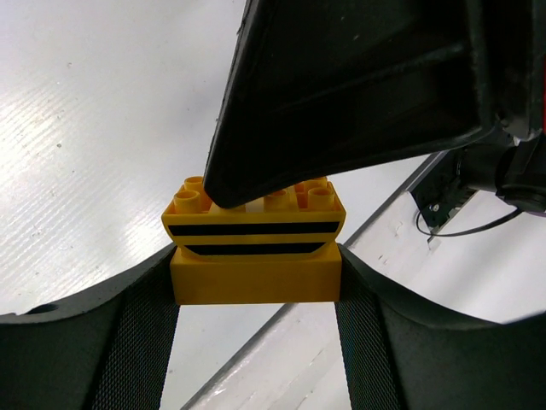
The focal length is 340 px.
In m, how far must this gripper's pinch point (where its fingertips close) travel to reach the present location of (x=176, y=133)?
0.19

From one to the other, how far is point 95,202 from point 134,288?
0.749 feet

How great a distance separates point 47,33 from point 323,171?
0.27 m

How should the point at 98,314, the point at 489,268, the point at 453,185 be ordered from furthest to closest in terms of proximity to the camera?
the point at 489,268 → the point at 453,185 → the point at 98,314

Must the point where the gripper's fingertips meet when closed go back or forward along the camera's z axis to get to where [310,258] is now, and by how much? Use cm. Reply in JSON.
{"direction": "back", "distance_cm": 2.9}

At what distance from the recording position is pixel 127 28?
0.879 ft

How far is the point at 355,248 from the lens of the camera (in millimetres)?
421

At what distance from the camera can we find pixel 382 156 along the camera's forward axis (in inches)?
3.32

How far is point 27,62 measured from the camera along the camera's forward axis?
0.25 meters

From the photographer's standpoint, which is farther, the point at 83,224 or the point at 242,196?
the point at 83,224

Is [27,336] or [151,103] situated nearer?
[27,336]

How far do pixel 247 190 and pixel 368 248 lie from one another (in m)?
0.36

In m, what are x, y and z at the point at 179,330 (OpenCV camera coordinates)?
(-0.097, 0.129, 0.350)

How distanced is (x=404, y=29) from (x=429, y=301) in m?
0.07

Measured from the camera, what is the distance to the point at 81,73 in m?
0.26

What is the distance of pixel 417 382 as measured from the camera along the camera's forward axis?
0.06m

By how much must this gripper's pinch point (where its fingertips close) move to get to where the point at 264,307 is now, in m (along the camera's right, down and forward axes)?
(-0.002, 0.100, 0.240)

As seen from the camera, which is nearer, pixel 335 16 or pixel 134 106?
pixel 335 16

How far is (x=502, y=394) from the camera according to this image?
0.147 feet

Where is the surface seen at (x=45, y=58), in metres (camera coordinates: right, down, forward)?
(-0.172, -0.113, 0.250)

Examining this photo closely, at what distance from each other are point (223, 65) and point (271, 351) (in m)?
0.32

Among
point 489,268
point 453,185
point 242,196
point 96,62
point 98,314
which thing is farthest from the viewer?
point 489,268

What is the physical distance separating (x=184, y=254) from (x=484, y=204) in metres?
0.55

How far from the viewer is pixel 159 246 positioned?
320 millimetres

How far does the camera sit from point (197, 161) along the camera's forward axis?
31.6 centimetres

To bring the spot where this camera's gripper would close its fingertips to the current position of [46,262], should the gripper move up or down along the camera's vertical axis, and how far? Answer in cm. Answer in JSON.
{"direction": "down", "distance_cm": 3.0}

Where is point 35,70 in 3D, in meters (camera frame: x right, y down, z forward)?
(-0.179, -0.103, 0.249)
